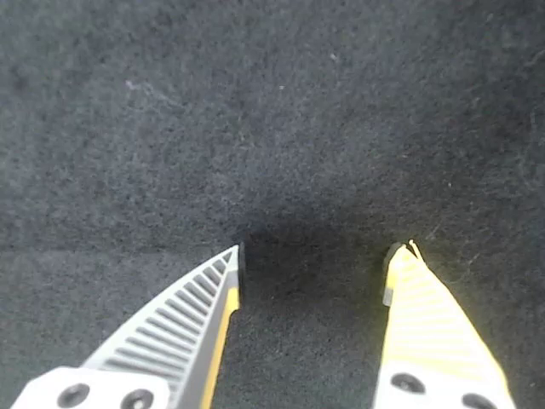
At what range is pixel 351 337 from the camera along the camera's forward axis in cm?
13.5

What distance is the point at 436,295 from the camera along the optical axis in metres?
0.099

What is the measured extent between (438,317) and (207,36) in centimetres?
8.9

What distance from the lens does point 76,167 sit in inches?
4.50

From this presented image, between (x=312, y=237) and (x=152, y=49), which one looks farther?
(x=312, y=237)

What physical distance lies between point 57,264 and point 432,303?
0.115m

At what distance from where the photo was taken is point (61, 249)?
4.97 inches

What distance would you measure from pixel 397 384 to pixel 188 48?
9.0 centimetres

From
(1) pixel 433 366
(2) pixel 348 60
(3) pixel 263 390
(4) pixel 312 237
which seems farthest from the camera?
(3) pixel 263 390

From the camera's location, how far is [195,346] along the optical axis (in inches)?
3.34

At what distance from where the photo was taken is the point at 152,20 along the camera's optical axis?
9.8 centimetres

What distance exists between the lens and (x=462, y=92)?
0.103m

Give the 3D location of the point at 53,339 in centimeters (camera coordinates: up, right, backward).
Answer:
(-5.1, -7.7, -14.2)

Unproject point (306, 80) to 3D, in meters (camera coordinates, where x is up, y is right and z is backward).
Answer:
(0.032, 0.012, -0.103)

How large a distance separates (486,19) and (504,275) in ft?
0.256

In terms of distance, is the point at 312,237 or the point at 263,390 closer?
the point at 312,237

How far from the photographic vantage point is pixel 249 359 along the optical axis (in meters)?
0.140

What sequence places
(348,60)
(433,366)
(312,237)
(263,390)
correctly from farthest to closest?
(263,390)
(312,237)
(348,60)
(433,366)

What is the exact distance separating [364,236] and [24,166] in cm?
10.5

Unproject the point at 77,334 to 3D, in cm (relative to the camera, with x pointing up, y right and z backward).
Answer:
(-4.9, -6.7, -14.1)

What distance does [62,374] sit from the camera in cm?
7.3

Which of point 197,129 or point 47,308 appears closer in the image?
point 197,129
